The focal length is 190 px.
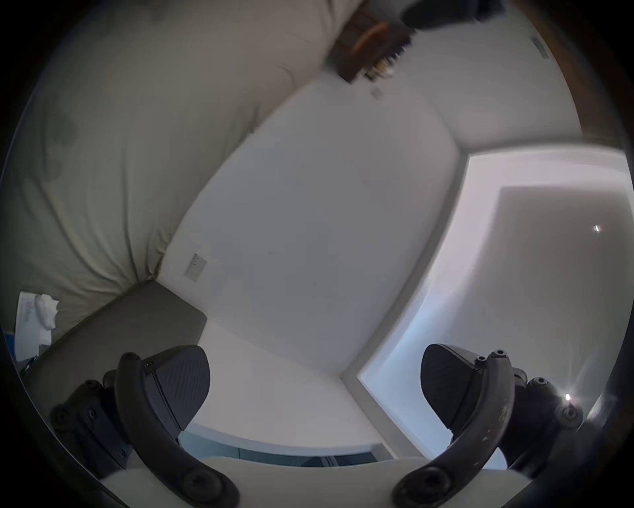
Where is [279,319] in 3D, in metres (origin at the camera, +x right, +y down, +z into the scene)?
(-0.283, 0.487, 1.337)

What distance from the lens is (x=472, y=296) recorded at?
4.684ft

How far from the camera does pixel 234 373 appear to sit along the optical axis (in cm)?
90.9

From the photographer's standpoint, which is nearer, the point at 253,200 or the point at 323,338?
the point at 253,200

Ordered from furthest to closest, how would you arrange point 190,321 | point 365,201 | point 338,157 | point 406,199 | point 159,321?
point 406,199
point 365,201
point 338,157
point 190,321
point 159,321

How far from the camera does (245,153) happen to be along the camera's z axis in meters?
1.108

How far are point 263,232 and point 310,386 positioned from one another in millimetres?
1262

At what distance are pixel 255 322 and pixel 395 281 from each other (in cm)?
128.1

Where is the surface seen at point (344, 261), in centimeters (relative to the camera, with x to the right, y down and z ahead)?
(21.2, 5.8, 145.7)

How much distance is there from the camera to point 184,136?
48.2cm

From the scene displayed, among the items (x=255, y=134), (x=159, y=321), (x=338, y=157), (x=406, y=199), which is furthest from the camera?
(x=406, y=199)

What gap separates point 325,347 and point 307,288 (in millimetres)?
578

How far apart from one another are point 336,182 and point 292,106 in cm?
72.0

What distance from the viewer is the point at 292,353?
1405 mm

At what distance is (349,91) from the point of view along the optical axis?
1.273 metres

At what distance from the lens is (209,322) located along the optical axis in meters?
1.153

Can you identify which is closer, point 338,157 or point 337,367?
point 338,157

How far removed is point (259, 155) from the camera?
1.143 meters

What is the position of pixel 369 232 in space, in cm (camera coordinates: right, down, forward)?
(43.2, -17.5, 150.2)

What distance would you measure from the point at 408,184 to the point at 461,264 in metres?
1.064

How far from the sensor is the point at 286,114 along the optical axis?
3.777 ft

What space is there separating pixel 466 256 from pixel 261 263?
2.093 m

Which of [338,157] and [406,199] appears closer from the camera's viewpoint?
[338,157]
